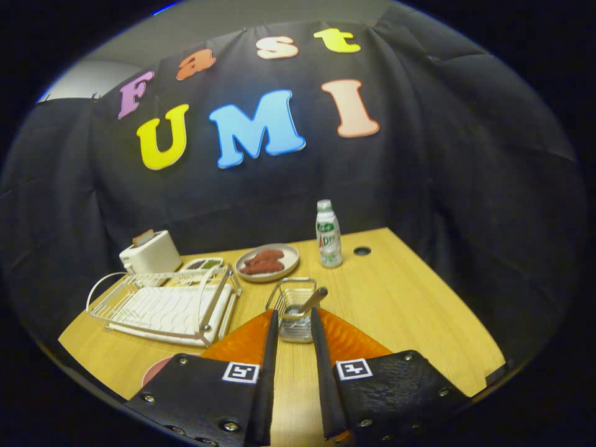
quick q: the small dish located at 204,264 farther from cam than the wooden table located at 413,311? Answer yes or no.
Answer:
yes
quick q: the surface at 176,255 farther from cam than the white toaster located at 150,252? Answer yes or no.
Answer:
yes
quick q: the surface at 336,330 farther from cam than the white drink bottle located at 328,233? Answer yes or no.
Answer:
no
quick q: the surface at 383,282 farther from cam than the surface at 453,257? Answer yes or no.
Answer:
no
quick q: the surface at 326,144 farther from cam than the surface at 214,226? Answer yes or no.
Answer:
no
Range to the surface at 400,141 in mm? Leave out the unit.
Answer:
658
